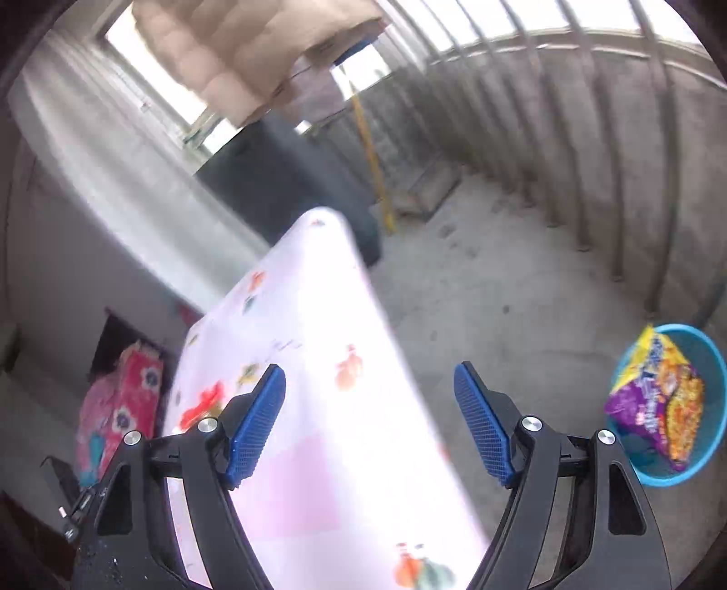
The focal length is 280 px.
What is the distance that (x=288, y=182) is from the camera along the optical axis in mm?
911

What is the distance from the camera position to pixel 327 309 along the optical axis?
0.317m

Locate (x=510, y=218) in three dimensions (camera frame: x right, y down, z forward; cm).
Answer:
(48.9, -27.8, 87.0)

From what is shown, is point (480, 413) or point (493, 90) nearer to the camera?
point (480, 413)

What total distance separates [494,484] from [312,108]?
1.505 m

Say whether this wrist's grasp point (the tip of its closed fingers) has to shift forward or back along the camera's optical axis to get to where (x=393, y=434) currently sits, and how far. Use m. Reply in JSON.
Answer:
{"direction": "forward", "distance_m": 0.066}

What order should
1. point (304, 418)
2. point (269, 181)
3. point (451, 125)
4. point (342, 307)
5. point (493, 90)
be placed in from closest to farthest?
point (304, 418)
point (342, 307)
point (493, 90)
point (269, 181)
point (451, 125)

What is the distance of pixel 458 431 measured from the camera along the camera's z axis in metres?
0.575

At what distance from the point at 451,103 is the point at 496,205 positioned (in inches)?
18.24

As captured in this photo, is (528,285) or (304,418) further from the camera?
(528,285)

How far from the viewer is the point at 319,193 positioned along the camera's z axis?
37.85 inches

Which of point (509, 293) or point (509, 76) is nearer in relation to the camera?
point (509, 76)

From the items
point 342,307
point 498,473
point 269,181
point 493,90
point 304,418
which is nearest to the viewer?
point 498,473

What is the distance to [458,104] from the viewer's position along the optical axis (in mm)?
855

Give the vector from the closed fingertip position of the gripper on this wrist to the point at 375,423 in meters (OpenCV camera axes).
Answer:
(0.002, 0.061, 0.072)

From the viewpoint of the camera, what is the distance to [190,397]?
0.426 m

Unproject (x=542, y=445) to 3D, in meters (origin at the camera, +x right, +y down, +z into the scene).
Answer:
(0.049, 0.043, 0.061)

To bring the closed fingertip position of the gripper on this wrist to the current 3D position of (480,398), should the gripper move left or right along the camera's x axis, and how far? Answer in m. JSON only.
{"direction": "right", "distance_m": 0.037}

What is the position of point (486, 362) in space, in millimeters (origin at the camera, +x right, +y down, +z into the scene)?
(286, 162, 643)

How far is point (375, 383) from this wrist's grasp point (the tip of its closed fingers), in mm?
113

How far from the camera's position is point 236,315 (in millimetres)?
494

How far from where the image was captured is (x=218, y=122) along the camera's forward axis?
1.110 metres

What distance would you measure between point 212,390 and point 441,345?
0.590 metres

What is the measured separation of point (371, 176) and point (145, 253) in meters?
1.228

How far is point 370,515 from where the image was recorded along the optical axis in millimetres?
141

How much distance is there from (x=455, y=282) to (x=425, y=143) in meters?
1.017

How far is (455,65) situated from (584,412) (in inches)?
41.10
